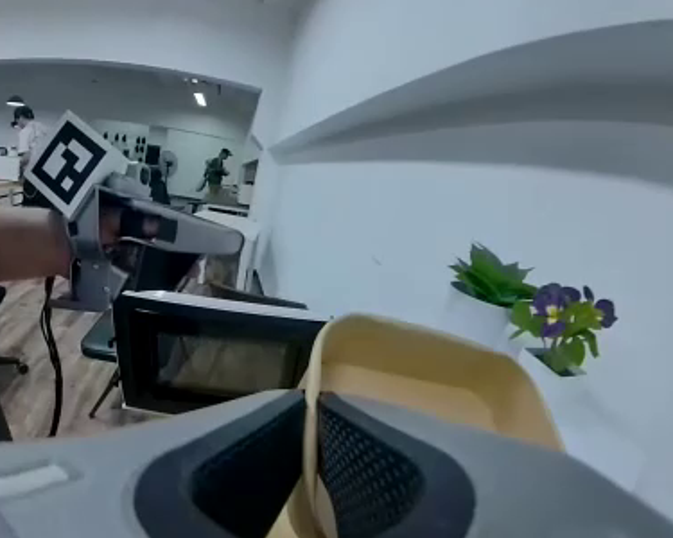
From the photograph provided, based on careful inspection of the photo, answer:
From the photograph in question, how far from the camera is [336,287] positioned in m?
1.182

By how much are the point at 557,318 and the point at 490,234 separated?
0.304 metres

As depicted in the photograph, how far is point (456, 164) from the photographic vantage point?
629 mm

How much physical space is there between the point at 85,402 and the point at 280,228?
1.912 metres

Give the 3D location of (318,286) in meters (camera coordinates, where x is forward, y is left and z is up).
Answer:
(1.357, 0.090, -0.086)

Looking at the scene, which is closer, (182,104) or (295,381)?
(295,381)

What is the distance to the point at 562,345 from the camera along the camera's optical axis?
25.8cm

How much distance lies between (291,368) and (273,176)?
2553mm

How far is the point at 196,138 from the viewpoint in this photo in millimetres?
3908

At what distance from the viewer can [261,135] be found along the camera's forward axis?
255.6 cm

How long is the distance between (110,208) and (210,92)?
16.253 feet

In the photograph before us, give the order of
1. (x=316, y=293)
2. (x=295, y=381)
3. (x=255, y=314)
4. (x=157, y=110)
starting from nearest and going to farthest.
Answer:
(x=255, y=314) < (x=295, y=381) < (x=316, y=293) < (x=157, y=110)

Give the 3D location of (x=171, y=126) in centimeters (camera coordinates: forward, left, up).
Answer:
(368.5, 268.7, 234.7)

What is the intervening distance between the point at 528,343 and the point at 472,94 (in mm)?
553

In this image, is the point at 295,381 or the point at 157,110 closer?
the point at 295,381

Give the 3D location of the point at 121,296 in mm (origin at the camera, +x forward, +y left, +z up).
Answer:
(335, 318, -43)

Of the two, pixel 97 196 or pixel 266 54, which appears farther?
pixel 266 54

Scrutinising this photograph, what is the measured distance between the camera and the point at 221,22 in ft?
6.517

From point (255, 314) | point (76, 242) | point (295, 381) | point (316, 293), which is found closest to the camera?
point (76, 242)

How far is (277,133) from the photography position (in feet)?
7.032

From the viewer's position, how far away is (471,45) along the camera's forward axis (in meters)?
0.396

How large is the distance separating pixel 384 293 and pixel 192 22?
10.204 feet

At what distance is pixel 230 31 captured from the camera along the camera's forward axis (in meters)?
2.057
